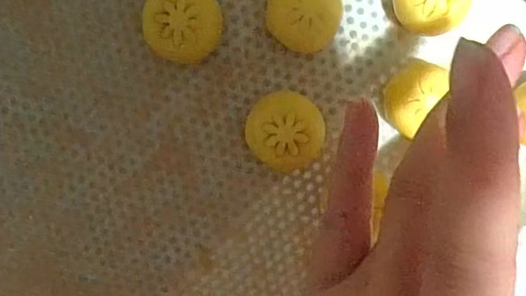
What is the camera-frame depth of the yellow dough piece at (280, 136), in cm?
19.4
